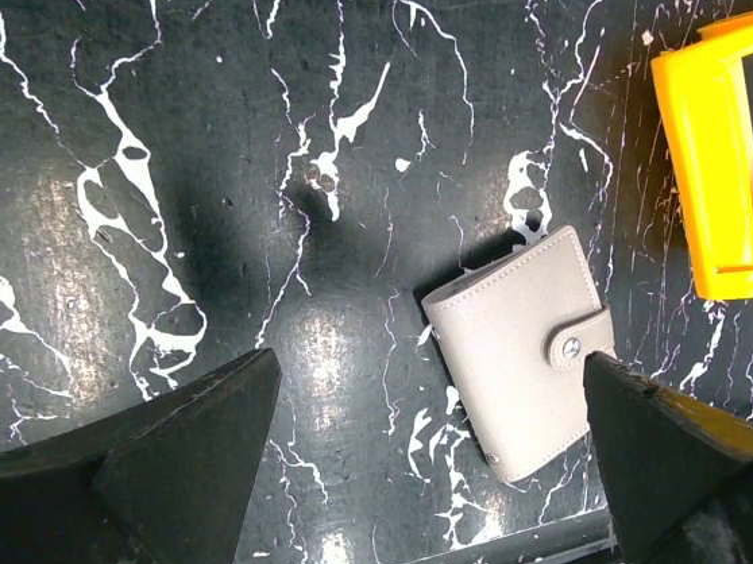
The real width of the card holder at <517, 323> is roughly 0.081 meters.
